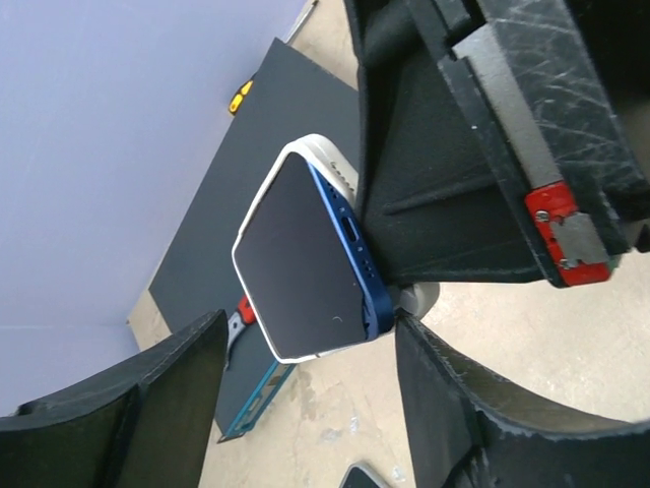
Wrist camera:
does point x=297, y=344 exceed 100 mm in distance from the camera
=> Yes
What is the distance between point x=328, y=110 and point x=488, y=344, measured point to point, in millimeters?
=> Best guess: 302 mm.
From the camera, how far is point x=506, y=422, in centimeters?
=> 6.0 cm from the camera.
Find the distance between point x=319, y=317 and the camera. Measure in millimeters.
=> About 176 mm.
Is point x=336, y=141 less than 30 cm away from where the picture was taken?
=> No
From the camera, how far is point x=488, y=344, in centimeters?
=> Approximately 39.9 cm.
